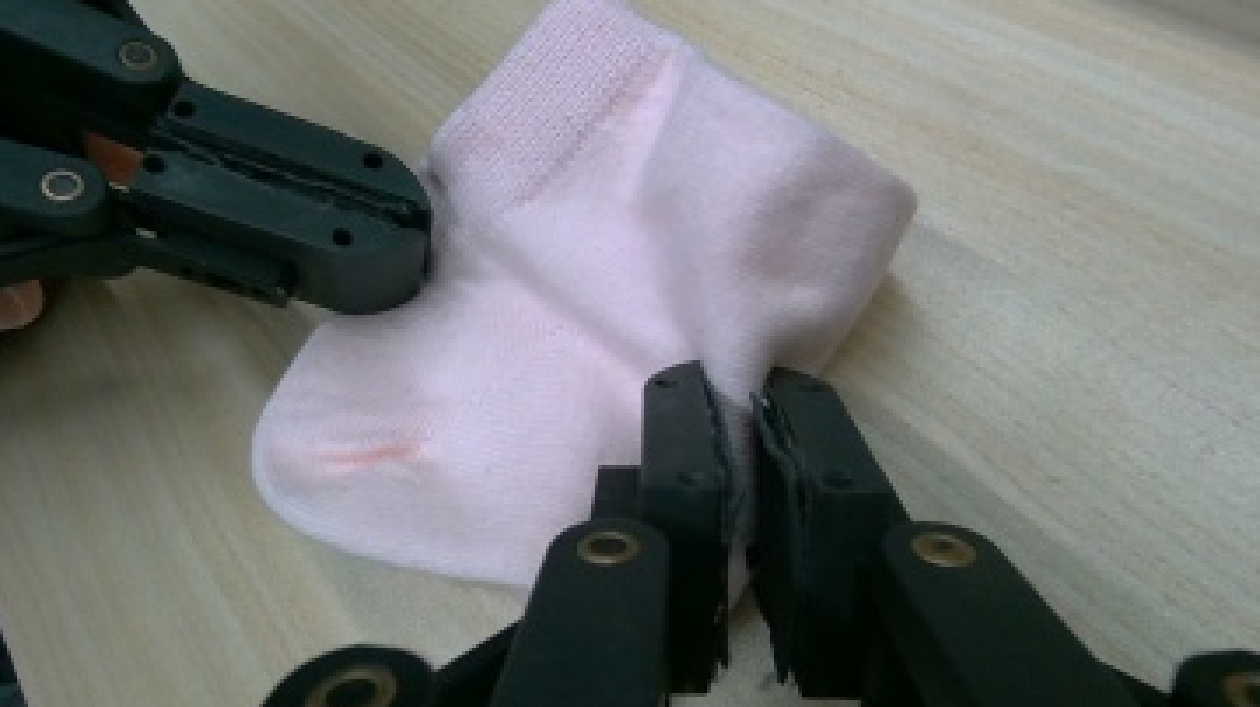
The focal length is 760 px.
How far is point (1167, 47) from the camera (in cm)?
11.9
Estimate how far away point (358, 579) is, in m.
0.131
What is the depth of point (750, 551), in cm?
9.0
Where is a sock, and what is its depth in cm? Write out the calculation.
Pixel: (610, 264)
Endpoints: (421, 568), (738, 86)
Apparent size = √((738 − 421)² + (568 − 86)²) = 577 px
True size ≈ 7.5 cm
Distance = focal length × true size ÷ apparent size = 760 × 7.5 ÷ 577 = 9.9 cm
